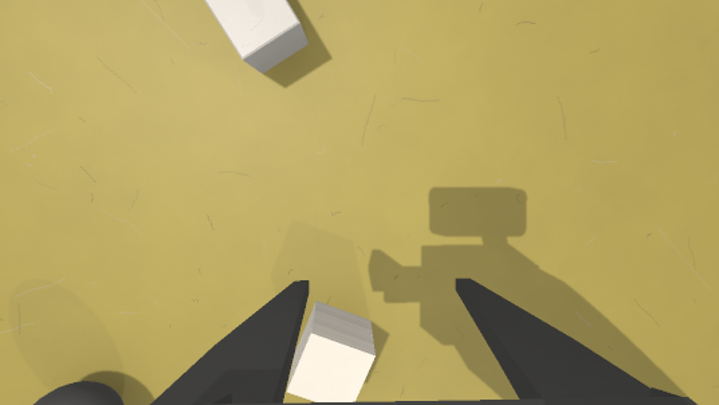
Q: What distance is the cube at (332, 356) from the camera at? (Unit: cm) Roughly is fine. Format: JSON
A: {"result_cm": 21}
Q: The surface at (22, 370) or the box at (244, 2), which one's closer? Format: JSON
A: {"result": "box at (244, 2)"}
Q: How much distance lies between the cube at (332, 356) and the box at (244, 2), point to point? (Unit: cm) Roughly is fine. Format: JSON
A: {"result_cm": 19}
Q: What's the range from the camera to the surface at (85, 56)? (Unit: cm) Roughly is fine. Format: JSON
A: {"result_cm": 21}
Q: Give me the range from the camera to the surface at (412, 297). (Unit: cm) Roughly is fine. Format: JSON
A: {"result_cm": 25}
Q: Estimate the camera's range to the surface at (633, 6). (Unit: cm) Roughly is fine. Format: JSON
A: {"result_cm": 22}
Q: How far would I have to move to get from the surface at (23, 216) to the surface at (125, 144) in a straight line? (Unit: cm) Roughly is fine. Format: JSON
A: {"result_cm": 8}
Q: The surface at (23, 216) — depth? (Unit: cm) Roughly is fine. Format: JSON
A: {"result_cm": 22}
